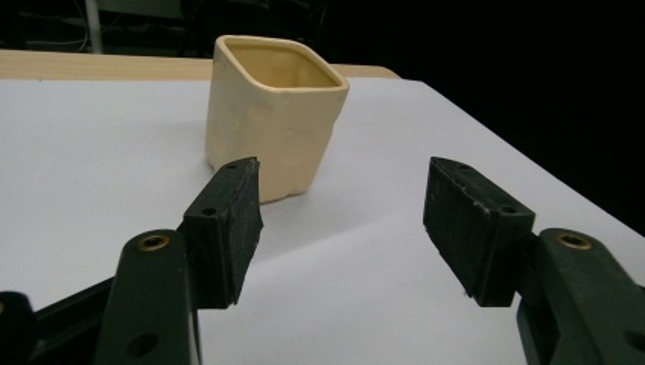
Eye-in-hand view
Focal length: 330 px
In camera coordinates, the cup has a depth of 21.6 cm.
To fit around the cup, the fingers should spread 9.9 cm.
